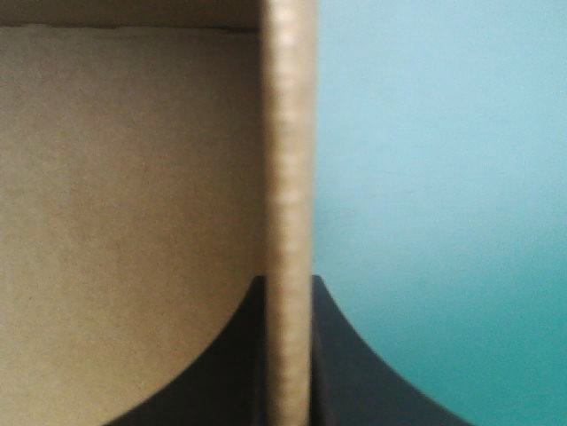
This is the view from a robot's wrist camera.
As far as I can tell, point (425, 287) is 249 millimetres from the camera.
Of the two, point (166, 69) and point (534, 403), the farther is point (534, 403).
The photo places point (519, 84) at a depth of 245 millimetres.
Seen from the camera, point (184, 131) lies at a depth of 149 millimetres.
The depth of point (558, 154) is 250 millimetres.
